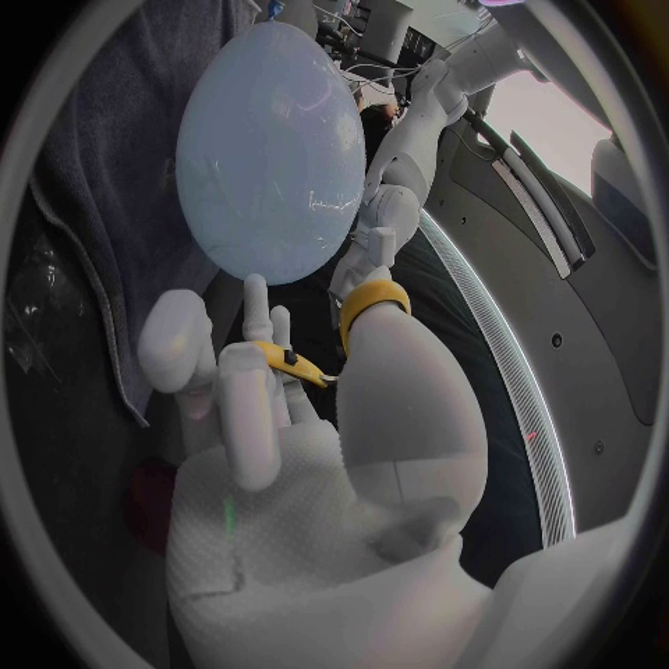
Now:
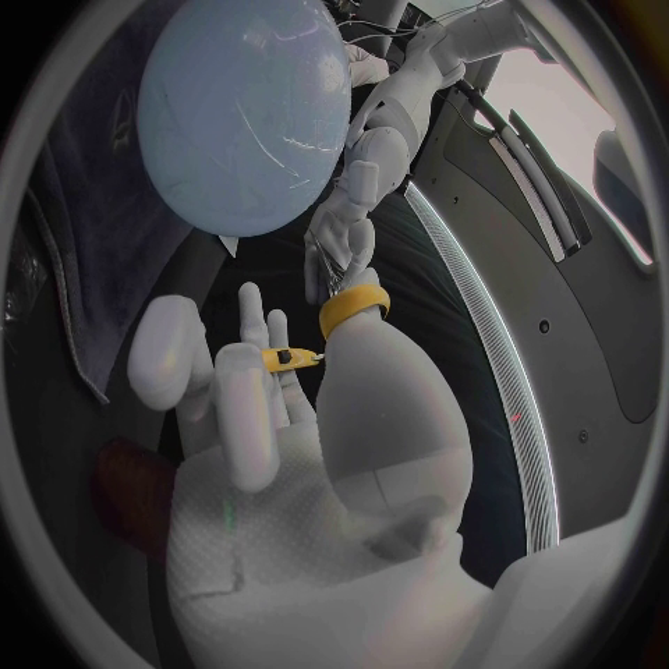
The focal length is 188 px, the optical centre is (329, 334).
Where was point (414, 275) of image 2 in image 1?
[426, 299]
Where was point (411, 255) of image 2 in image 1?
[423, 280]
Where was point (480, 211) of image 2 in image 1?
[488, 229]
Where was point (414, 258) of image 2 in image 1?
[426, 282]
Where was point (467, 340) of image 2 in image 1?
[481, 361]
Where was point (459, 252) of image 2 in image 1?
[470, 273]
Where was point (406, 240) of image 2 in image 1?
[417, 265]
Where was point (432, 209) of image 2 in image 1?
[442, 232]
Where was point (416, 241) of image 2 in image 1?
[427, 265]
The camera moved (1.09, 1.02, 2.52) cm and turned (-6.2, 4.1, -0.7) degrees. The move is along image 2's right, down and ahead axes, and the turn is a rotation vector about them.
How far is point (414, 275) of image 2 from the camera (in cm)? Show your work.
In image 1: (426, 299)
Lens distortion: too large to triangulate
Depth ≈ 126.8 cm
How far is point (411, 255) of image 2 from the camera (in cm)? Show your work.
In image 1: (423, 280)
Lens distortion: too large to triangulate
Depth ≈ 139.4 cm
